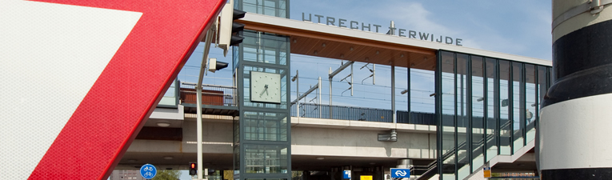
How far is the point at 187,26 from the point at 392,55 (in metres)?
21.3

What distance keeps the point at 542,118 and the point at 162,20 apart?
401cm

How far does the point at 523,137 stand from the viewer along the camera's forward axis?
25484 millimetres

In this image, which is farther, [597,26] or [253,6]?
[253,6]

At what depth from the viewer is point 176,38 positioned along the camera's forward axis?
557 cm

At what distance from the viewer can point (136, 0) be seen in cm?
559

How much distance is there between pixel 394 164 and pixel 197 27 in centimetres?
2818

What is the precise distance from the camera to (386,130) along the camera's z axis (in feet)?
87.4

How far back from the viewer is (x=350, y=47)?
24672mm

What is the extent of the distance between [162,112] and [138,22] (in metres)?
15.8

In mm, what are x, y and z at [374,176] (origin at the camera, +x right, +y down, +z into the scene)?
(4686, 5954, 35375)

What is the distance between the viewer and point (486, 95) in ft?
84.6

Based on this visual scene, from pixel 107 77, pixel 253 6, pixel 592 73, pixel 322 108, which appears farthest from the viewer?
pixel 322 108

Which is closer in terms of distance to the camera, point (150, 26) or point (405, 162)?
point (150, 26)

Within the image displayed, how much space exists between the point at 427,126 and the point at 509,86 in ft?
15.1

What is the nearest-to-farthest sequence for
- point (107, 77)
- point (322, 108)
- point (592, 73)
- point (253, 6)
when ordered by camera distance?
point (592, 73), point (107, 77), point (253, 6), point (322, 108)

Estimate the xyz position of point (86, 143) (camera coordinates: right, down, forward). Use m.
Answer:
(-2.20, 0.54, 5.16)

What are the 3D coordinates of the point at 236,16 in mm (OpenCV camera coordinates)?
(-1106, -1169, 8156)

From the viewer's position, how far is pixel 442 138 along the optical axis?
25.3 metres

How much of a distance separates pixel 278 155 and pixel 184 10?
55.4ft

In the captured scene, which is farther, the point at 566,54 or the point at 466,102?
the point at 466,102

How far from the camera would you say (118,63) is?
5.40 m

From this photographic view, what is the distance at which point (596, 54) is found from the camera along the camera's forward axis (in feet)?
14.4
